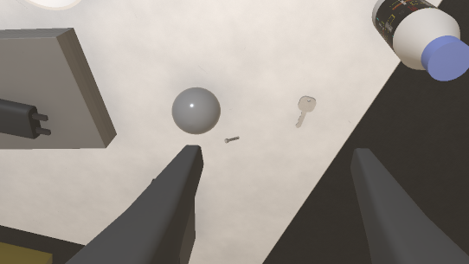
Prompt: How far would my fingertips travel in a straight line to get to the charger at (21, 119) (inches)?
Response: Close to 14.8in.

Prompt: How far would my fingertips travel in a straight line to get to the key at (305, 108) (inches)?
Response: Close to 10.6in.

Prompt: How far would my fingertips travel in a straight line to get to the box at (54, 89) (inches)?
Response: Close to 13.6in.

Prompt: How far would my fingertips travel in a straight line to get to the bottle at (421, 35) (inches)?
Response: Close to 6.7in.

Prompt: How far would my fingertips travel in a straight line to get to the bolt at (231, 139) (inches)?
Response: Close to 11.9in.

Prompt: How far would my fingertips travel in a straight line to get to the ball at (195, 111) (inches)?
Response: Close to 9.2in.

